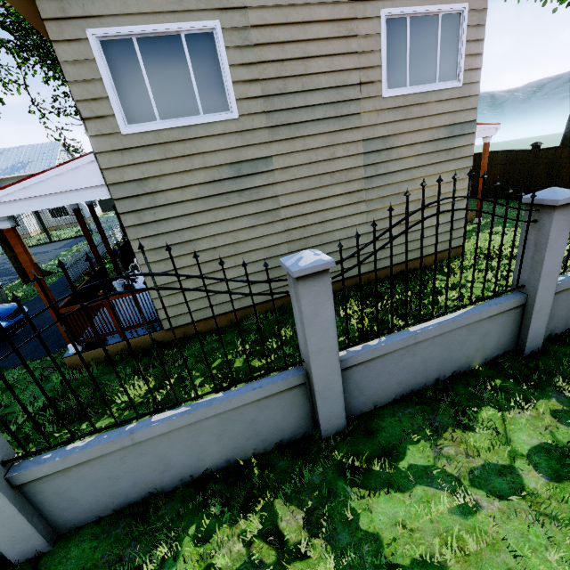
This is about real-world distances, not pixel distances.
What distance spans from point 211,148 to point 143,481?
513cm

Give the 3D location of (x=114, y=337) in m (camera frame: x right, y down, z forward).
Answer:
(-3.71, 1.13, 6.20)

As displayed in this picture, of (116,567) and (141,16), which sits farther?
(141,16)

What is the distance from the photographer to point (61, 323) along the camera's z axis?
239cm

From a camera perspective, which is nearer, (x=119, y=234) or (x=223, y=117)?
(x=223, y=117)

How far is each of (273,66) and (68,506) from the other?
6877 millimetres

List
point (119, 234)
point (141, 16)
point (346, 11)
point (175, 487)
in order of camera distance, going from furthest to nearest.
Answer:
1. point (119, 234)
2. point (346, 11)
3. point (141, 16)
4. point (175, 487)

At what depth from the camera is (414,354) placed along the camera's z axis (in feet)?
12.3

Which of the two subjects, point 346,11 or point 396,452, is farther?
point 346,11

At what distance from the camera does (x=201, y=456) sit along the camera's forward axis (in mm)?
3275

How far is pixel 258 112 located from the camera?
17.3ft

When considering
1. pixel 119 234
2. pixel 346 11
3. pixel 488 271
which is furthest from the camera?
pixel 119 234

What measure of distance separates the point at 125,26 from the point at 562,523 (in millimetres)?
7921

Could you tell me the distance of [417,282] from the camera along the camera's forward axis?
22.6 feet

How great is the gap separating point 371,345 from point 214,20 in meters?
5.61

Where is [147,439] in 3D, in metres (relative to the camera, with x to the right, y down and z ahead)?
(-1.44, 1.62, 2.98)

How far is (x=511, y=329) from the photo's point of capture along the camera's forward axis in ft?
13.7

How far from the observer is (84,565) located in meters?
2.77

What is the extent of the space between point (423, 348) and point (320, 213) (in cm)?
366

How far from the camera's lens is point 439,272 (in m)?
7.25

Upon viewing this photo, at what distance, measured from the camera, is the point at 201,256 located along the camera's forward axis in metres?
5.86

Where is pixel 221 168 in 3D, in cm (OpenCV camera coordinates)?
(-121, -220, 540)

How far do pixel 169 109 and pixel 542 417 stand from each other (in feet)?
22.9
